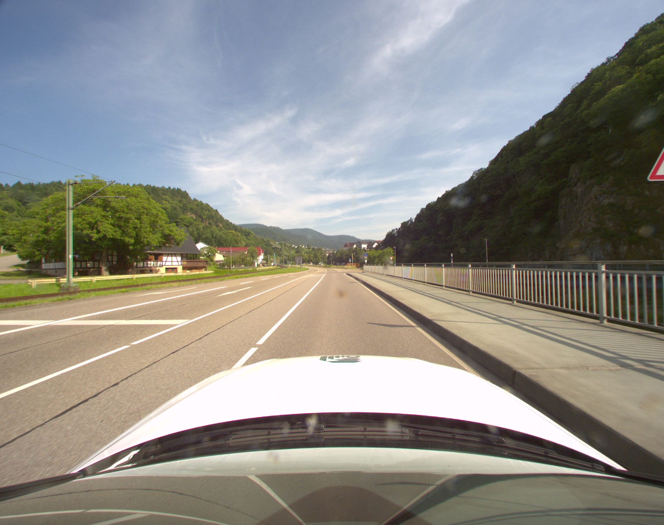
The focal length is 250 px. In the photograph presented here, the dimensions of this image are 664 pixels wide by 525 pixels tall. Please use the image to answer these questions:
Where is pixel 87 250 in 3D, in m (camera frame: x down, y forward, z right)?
(-1.40, 32.92, -32.97)

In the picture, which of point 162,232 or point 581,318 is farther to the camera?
point 162,232

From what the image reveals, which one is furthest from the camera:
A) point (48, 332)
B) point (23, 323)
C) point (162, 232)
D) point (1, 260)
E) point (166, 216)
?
point (1, 260)

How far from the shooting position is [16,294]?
1505 cm

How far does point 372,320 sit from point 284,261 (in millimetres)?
62139

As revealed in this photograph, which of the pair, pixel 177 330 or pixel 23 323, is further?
pixel 23 323

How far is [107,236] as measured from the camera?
27433mm

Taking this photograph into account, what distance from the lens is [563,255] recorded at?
184 feet

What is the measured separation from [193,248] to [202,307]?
4689 centimetres

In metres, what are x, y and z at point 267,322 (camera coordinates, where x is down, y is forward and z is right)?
(1.57, 6.40, -1.78)

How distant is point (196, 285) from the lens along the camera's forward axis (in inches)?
741

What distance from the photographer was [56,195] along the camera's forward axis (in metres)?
28.7

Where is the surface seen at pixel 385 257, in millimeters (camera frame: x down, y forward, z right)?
(-915, 73042, 14411)

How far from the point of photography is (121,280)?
927 inches

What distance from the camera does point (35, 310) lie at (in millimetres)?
8543

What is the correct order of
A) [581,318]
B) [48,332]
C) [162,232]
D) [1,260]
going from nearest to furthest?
[581,318] < [48,332] < [162,232] < [1,260]

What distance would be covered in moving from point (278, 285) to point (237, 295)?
6.22m

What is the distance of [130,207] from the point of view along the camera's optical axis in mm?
28800

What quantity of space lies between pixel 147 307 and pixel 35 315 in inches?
110

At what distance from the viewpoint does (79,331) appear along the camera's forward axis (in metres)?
5.79

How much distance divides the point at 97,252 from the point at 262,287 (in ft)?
116

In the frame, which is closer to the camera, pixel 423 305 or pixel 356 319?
pixel 356 319

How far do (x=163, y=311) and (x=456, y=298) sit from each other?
968 centimetres
